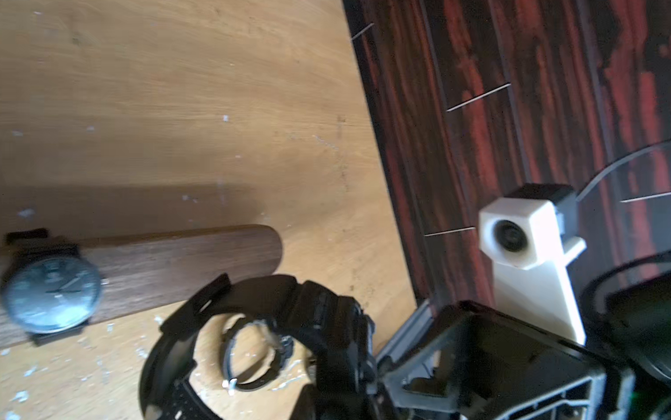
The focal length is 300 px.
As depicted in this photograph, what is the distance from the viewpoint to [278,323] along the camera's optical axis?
9.1cm

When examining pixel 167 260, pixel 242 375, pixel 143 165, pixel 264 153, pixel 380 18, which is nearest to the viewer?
pixel 167 260

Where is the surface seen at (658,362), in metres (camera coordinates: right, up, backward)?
(0.195, -0.086, -0.172)

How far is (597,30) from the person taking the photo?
1.501 feet

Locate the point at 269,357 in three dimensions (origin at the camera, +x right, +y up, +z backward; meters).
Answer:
(-0.080, -0.170, -0.354)

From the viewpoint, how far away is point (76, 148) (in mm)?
256

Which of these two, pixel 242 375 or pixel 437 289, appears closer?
pixel 242 375

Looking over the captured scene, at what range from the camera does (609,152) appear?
0.468m

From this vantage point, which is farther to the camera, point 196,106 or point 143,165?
point 196,106

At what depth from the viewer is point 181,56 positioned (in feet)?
1.138

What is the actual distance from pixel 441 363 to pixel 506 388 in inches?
1.78

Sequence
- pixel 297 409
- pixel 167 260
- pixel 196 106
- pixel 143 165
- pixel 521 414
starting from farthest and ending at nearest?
pixel 196 106
pixel 143 165
pixel 167 260
pixel 521 414
pixel 297 409

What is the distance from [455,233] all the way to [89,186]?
1.959 ft

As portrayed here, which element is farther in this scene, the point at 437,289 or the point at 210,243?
the point at 437,289

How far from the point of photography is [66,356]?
8.77 inches

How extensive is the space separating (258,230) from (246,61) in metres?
0.254

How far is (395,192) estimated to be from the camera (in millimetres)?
692

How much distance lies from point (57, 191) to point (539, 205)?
338 millimetres

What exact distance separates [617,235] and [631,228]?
0.76 inches

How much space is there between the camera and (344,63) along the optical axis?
0.614 meters

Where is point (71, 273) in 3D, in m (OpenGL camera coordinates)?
(-0.149, -0.034, -0.167)

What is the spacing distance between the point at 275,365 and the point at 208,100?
301 millimetres

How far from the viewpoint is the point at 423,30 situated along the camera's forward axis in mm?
603
